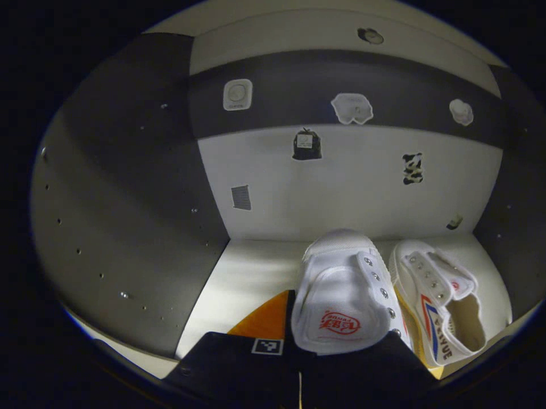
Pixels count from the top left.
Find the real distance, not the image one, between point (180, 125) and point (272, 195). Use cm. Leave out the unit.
17.0
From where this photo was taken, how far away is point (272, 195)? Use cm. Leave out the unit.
25.4
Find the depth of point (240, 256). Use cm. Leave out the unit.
28.7
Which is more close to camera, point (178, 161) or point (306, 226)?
point (178, 161)
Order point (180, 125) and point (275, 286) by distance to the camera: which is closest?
point (180, 125)
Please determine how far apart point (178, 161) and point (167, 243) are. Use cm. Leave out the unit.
11.2
